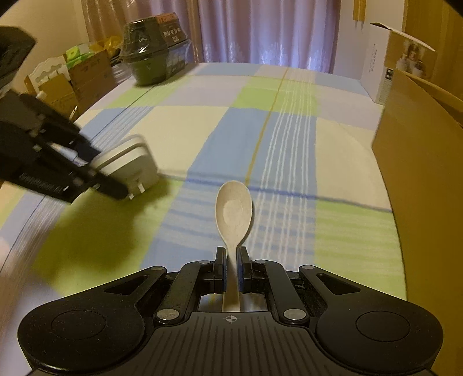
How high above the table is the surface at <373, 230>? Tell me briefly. It's 0.000 m up.
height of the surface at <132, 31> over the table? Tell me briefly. It's 0.153 m up.
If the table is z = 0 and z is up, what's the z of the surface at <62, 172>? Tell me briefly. It's 0.097 m up.
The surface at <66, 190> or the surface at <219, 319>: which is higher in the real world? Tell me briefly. It's the surface at <219, 319>.
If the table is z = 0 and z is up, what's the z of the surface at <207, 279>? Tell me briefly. Its height is 0.072 m.
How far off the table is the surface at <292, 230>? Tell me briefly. Its height is 0.000 m.
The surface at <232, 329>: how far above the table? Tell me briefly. Its height is 0.108 m.
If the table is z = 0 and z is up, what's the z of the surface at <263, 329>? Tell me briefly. Its height is 0.108 m.
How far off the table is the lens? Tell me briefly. It's 0.169 m up.
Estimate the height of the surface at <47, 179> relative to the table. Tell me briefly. It's 0.101 m up.
